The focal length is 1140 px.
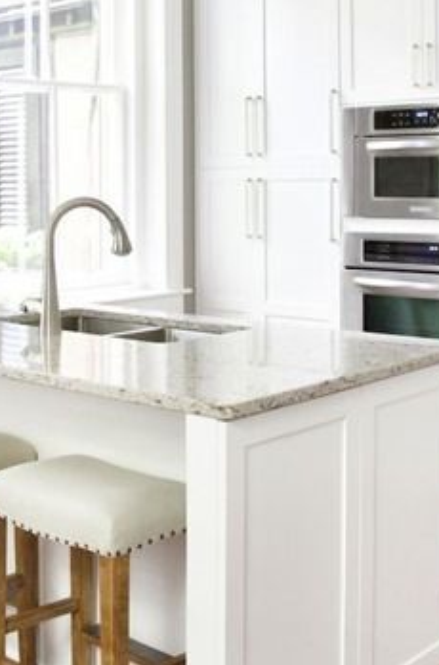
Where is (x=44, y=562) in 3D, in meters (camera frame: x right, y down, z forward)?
(-0.44, 0.58, 2.90)

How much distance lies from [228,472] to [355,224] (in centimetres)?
274

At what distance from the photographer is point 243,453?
2.12 metres

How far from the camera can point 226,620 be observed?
214 centimetres

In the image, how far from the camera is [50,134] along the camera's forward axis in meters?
4.80

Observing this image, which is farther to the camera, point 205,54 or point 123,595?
point 205,54

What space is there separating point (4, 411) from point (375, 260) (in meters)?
2.12

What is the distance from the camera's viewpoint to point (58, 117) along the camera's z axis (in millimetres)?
4833

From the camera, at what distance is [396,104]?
448 centimetres

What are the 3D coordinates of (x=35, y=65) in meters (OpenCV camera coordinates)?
(-0.78, -1.12, 4.71)

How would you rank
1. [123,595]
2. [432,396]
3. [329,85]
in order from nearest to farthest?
[123,595], [432,396], [329,85]

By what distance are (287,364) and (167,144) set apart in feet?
9.27

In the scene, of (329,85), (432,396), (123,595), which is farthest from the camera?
(329,85)

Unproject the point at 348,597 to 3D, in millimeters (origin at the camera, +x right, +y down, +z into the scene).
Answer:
(263, 545, 2457)

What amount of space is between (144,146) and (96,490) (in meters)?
3.06

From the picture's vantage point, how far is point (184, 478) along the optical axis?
2544 mm

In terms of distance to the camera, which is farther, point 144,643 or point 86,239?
point 86,239

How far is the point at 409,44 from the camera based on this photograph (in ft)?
14.5

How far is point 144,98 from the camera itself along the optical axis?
16.9ft

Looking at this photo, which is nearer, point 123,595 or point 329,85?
point 123,595

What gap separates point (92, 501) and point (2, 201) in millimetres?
2513

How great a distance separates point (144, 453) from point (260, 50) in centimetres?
277

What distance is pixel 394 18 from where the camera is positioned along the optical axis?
176 inches
